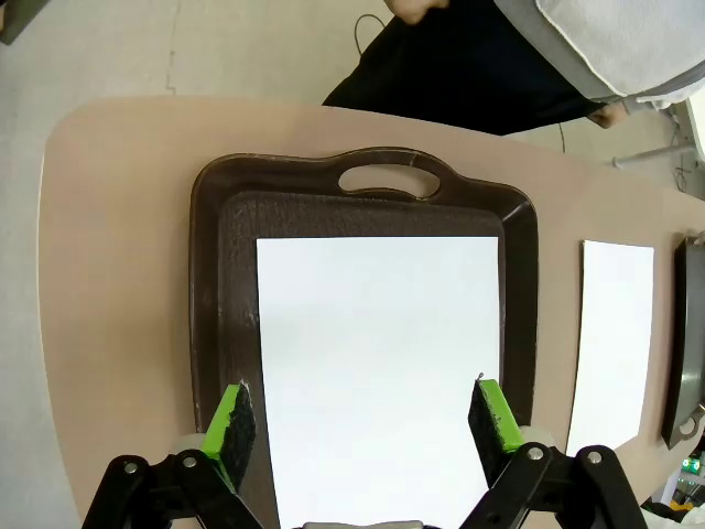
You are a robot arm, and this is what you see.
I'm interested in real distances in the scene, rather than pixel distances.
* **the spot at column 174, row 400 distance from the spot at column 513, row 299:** 30 cm.
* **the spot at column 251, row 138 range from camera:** 27 cm.
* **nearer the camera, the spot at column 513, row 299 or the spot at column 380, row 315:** The spot at column 380, row 315.
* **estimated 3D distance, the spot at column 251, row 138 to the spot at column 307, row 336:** 15 cm.
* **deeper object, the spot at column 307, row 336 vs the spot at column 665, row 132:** The spot at column 665, row 132.
